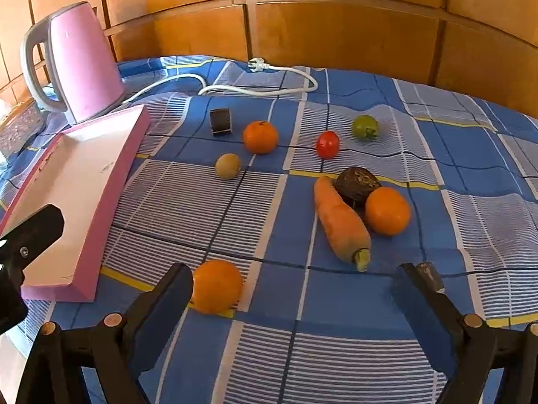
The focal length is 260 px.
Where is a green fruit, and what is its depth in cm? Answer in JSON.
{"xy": [365, 127], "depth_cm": 29.2}
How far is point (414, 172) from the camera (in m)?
0.26
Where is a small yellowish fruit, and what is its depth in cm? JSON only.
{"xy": [228, 165], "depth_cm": 24.9}
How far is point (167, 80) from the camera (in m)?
0.45
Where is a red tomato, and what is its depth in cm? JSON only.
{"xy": [327, 144], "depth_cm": 26.9}
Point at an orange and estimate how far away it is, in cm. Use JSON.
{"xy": [387, 211], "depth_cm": 19.3}
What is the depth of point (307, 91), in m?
0.39
